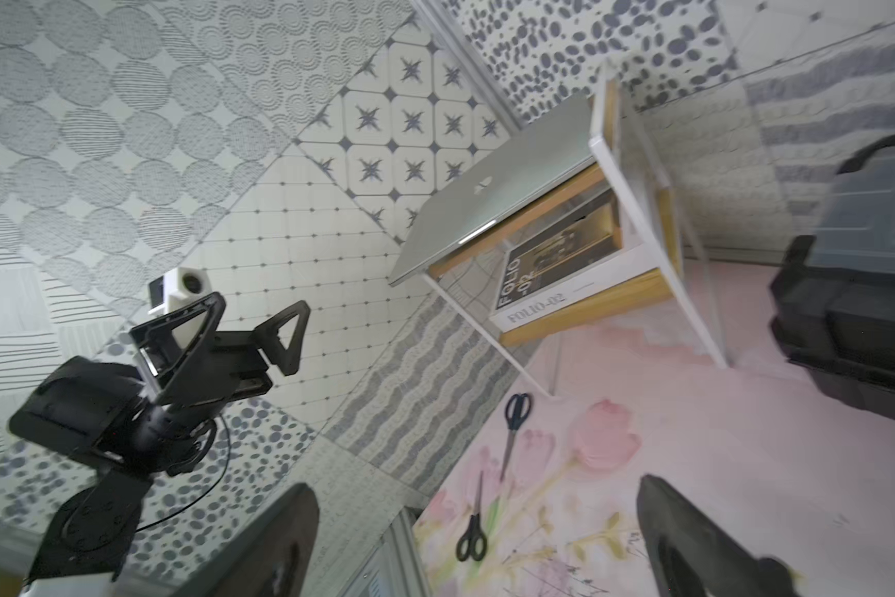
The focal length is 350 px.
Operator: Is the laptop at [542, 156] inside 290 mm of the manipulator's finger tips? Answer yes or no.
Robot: no
